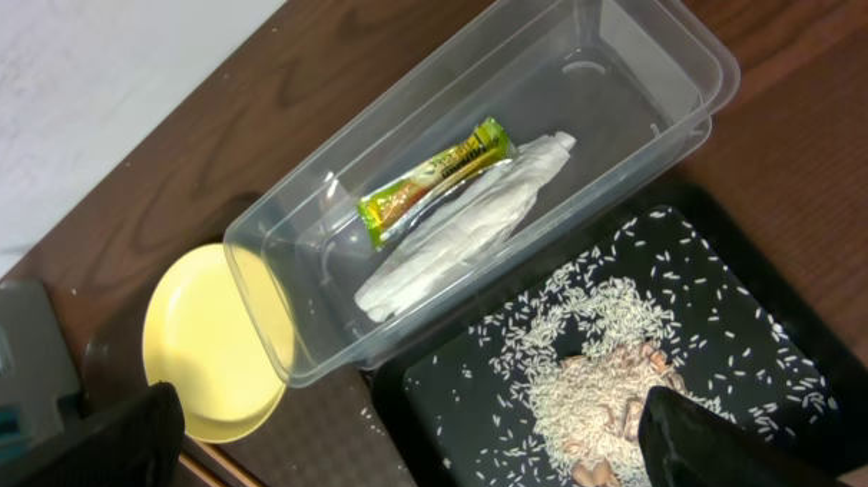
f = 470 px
Q1. How far must I translate sideways so my jaws align with the yellow-green wrapper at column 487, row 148? (in inches)
A1. Roughly 2.4 in to the right.

Q2. How far in front of the end effector tip, along its axis, is the yellow plate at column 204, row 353? (in inches)
A2. It's 12.1 in.

Q3. Need the left-right offset of the yellow plate wrt the fingertips. (in inches)
A3. About 8.0 in to the left.

Q4. Still short of the yellow-green wrapper after the jaws advance 7 in straight ahead?
A4. Yes.

